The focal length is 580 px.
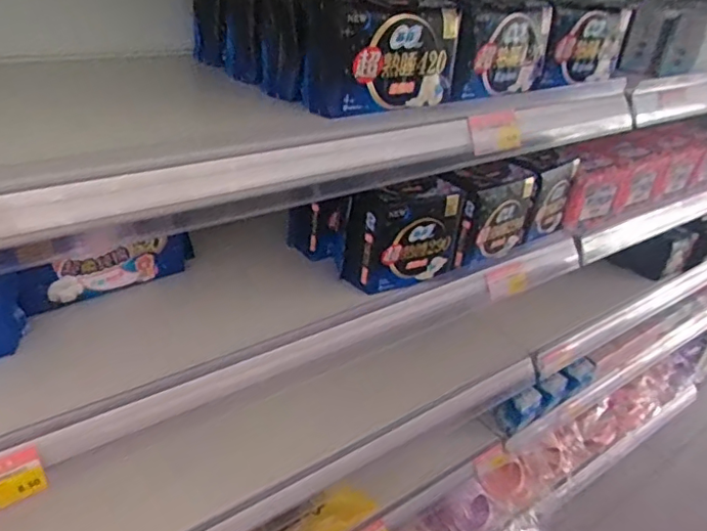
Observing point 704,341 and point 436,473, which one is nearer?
point 436,473

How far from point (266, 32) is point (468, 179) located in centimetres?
27.0

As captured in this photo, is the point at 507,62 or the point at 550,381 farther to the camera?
the point at 550,381

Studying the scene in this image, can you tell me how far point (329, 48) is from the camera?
0.494 metres

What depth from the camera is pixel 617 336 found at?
4.045 ft

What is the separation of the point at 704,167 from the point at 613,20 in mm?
473

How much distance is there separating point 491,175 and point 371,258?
0.616 ft

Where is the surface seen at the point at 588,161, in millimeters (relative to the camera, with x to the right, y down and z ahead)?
(348, -154, 866)

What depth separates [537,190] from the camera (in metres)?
0.739

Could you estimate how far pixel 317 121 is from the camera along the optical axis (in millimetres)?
516

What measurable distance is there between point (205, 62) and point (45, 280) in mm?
295

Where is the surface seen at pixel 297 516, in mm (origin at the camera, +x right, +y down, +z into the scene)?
(-81, 360, 831)

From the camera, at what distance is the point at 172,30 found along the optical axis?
2.161 ft

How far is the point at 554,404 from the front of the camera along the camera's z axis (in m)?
1.147

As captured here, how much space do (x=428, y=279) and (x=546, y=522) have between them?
0.848 meters

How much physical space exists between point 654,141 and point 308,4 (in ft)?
2.599

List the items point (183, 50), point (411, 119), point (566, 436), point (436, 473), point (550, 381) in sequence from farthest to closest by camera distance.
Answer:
point (566, 436) > point (550, 381) > point (436, 473) > point (183, 50) > point (411, 119)

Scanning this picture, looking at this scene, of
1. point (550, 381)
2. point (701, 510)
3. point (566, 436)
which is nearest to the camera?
point (550, 381)

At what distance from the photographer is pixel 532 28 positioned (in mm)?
617

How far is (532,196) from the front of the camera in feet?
2.423

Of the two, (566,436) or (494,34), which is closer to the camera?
(494,34)

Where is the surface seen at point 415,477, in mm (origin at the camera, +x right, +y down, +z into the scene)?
(107, 362, 992)

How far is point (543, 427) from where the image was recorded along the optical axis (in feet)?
4.040
